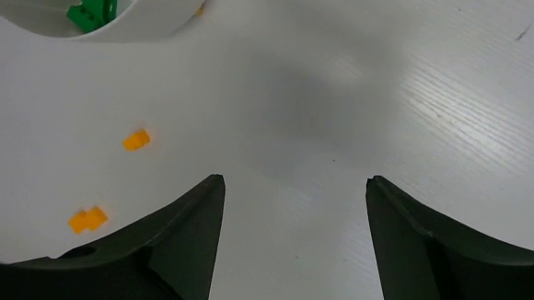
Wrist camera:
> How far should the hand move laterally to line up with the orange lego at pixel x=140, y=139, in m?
Left 0.136 meters.
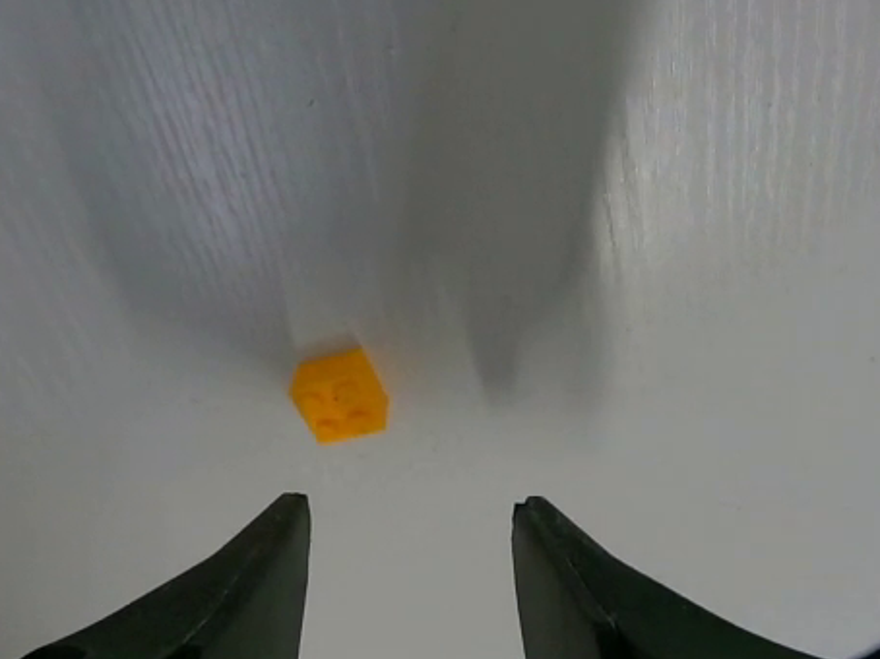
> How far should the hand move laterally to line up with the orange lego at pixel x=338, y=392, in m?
Left 0.015 meters.
